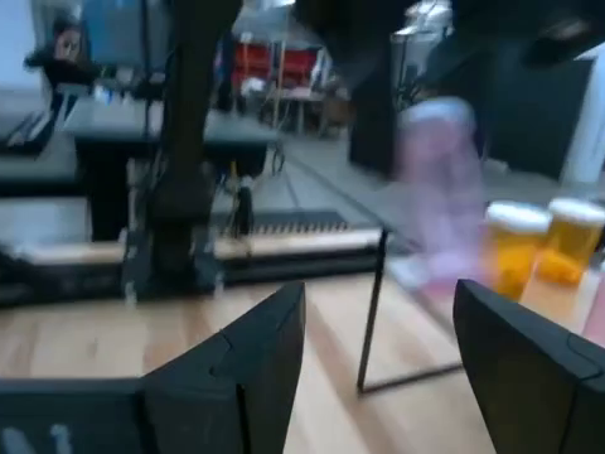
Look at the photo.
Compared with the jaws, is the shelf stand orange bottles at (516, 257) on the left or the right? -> right
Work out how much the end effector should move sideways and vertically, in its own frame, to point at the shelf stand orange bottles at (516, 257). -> right 11.9 cm, then down 7.2 cm
